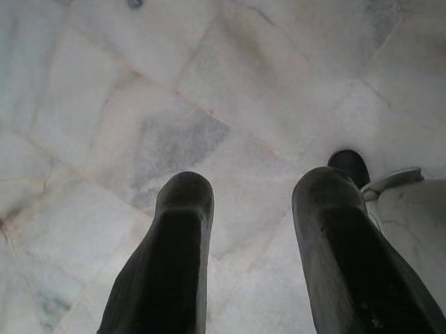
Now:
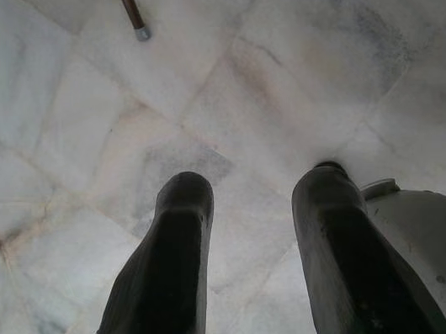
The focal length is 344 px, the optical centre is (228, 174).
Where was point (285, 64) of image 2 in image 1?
[278, 23]
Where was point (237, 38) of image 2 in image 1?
[229, 0]
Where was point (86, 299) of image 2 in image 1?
[89, 274]
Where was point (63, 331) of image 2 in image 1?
[67, 307]
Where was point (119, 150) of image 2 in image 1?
[115, 120]
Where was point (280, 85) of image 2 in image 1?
[273, 45]
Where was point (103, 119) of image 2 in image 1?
[98, 91]
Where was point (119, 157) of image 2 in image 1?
[116, 128]
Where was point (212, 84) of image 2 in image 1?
[205, 48]
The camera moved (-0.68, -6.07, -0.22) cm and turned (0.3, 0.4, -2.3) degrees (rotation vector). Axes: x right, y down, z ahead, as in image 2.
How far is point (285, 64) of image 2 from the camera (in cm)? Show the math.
Same point in image 1: (278, 23)
Lens distortion: small
Without the rotation = (278, 23) rotated by (-0.3, -0.4, 2.3) degrees = (281, 27)
Disparity in y = 27 - 64 = -37 px
Pixels from centre = 27 - 174 = -147 px
Depth = (focal length × move down - pixels from centre × move ahead) / disparity = (344 × (-6.07) - (-147) × (-0.22)) / (-37) = (-2088.08 - 32.34) / (-37) = -2120.42 / (-37) = 57.3 cm
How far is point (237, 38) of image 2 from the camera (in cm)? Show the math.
Same point in image 1: (229, 0)
Lens distortion: small
Without the rotation = (229, 0) rotated by (-0.3, -0.4, 2.3) degrees = (234, 2)
Disparity in y = 2 - 38 = -36 px
Pixels from centre = 2 - 174 = -172 px
Depth = (focal length × move down - pixels from centre × move ahead) / disparity = (344 × (-6.07) - (-172) × (-0.22)) / (-36) = (-2088.08 - 37.84) / (-36) = -2125.92 / (-36) = 59.1 cm
